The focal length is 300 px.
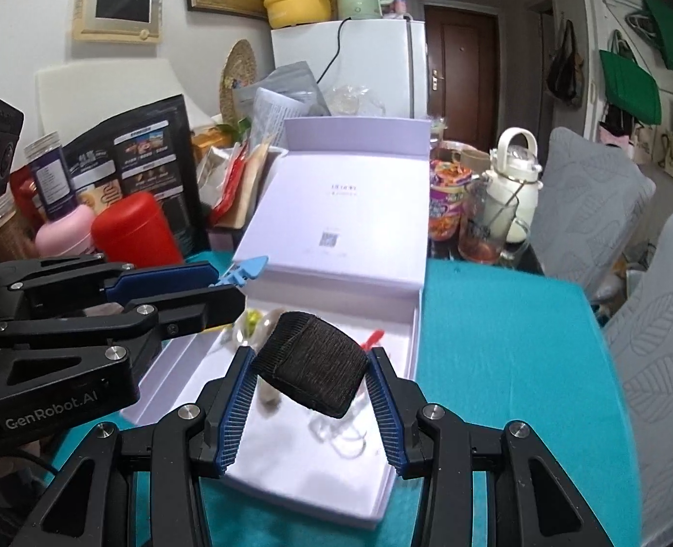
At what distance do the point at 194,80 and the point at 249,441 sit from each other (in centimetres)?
78.7

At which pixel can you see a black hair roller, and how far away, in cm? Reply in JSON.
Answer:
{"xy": [313, 371], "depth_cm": 9.3}

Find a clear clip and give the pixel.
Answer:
(347, 434)

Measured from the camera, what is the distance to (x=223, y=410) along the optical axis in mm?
74

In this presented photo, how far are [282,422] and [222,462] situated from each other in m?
0.198

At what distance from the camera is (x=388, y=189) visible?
0.371 m

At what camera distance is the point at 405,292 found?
302 mm

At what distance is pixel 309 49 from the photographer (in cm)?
76.8

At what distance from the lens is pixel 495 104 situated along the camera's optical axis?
9.387 feet

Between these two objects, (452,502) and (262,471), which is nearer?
(452,502)

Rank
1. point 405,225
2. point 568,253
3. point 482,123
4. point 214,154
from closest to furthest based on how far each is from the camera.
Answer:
1. point 405,225
2. point 214,154
3. point 568,253
4. point 482,123

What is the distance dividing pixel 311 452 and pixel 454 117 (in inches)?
153.82

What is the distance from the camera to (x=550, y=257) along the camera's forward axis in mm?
605

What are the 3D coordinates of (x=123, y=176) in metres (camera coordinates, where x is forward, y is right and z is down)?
(0.329, -0.297, -0.138)

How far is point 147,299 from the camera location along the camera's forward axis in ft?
0.330

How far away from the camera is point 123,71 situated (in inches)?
14.86

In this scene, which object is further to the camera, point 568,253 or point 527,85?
point 527,85

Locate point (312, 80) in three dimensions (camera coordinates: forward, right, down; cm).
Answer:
(49.2, -4.0, -37.3)

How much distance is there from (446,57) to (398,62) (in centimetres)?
297.9

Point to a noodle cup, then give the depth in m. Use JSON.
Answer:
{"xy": [447, 206], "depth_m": 0.435}
